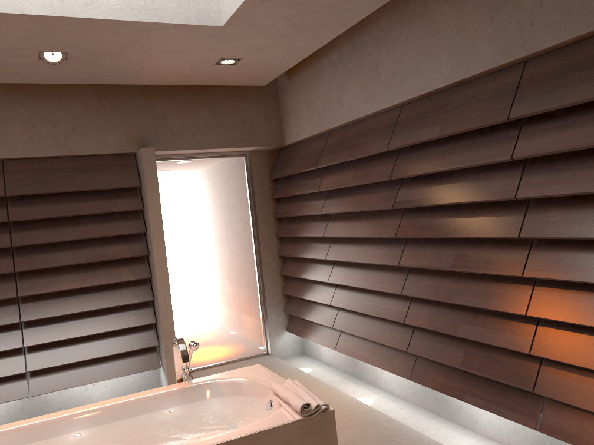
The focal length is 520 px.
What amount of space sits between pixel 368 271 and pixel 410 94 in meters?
1.32

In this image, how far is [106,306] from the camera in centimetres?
416

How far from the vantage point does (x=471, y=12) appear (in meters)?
2.73

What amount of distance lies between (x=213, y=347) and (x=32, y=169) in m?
2.20

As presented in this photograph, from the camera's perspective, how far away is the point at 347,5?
293 centimetres

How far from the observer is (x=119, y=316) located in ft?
13.9

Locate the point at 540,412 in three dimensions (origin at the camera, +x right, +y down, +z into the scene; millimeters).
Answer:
(1191, 934, 2555)

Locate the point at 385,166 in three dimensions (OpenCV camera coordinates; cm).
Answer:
(59, -37, 349)

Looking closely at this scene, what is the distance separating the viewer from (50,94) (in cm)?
409

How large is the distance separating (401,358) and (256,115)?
8.37 feet

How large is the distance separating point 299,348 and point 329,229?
5.26ft

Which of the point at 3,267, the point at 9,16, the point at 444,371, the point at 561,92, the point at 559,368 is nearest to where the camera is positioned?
the point at 561,92

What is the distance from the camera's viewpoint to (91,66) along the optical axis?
3566 millimetres

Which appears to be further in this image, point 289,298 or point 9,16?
point 289,298

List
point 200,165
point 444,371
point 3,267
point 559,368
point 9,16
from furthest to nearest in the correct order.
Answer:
point 200,165
point 3,267
point 444,371
point 9,16
point 559,368

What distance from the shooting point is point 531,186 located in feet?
8.02

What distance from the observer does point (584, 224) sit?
223cm

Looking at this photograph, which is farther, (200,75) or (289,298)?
(289,298)

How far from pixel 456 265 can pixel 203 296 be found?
2.66m

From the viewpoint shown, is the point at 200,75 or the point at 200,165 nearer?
the point at 200,75

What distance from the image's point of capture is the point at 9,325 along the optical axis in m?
3.94

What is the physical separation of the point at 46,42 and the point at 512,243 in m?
2.82

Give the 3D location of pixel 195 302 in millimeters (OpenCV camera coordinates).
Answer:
(-940, 739, 4834)
